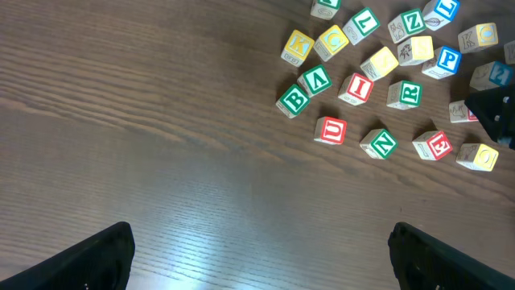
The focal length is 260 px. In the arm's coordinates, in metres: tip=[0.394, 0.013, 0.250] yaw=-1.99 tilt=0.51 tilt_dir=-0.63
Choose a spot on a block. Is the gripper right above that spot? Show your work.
Block: at (478, 156)
Going straight down, the gripper lands at: (236, 178)
Gap right in the image ≈ 0.324 m
Gap up in the image ≈ 0.032 m
Image right, in the arm's axes = (cos(yaw), sin(yaw)) = (cos(-1.99), sin(-1.99)) = (-0.407, -0.913)
Image up, in the arm's axes = (-sin(yaw), cos(yaw)) = (0.913, -0.407)
Move = gap right * image right + gap up * image up = 0.324 * (-0.407, -0.913) + 0.032 * (0.913, -0.407) = (-0.103, -0.309) m
Target = tip + move = (0.394, 0.013) + (-0.103, -0.309) = (0.291, -0.296) m
Length of the move = sqrt((-0.103)^2 + (-0.309)^2) = 0.326 m
Lined up (within 0.02 m)? 0.326 >= 0.02, so no
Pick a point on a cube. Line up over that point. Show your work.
Cube: at (364, 23)
Going straight down, the gripper lands at: (236, 178)
Gap right in the image ≈ 0.161 m
Gap up in the image ≈ 0.203 m
Image right, in the arm's axes = (cos(yaw), sin(yaw)) = (cos(-1.99), sin(-1.99)) = (-0.407, -0.913)
Image up, in the arm's axes = (-sin(yaw), cos(yaw)) = (0.913, -0.407)
Move = gap right * image right + gap up * image up = 0.161 * (-0.407, -0.913) + 0.203 * (0.913, -0.407) = (0.120, -0.230) m
Target = tip + move = (0.394, 0.013) + (0.120, -0.230) = (0.514, -0.217) m
Length of the move = sqrt(0.120^2 + (-0.230)^2) = 0.259 m
Lined up before moving (within 0.02 m)? 0.259 >= 0.02, so no
